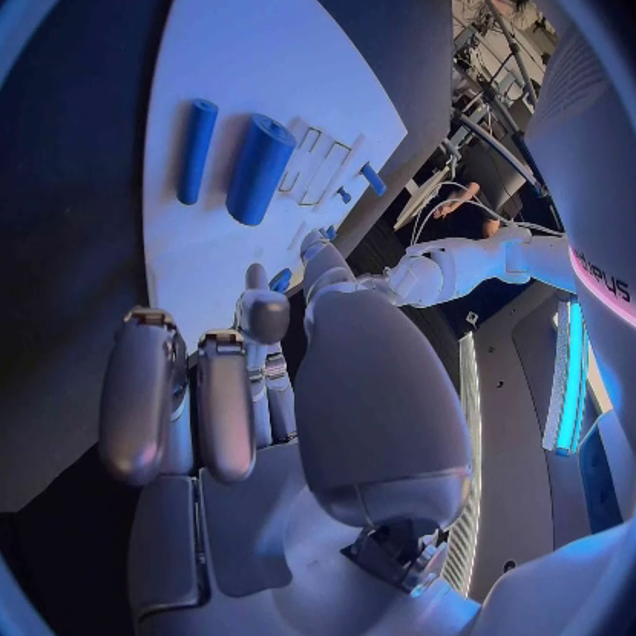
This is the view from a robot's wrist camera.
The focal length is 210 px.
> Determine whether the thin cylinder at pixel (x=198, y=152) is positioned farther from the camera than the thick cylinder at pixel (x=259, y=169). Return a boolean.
False
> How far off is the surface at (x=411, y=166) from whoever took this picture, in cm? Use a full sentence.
In this image, the depth of the surface at (x=411, y=166) is roughly 51.7 centimetres.
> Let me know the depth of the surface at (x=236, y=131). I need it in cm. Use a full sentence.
The estimated depth of the surface at (x=236, y=131) from the camera is 10.8 centimetres.
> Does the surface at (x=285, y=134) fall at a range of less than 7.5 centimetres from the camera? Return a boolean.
False
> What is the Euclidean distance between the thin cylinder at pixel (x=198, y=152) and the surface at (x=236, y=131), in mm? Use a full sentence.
The Euclidean distance from the thin cylinder at pixel (x=198, y=152) to the surface at (x=236, y=131) measures 39 millimetres.
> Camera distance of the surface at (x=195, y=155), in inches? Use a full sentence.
From where the picture was taken, the surface at (x=195, y=155) is about 3.3 inches away.
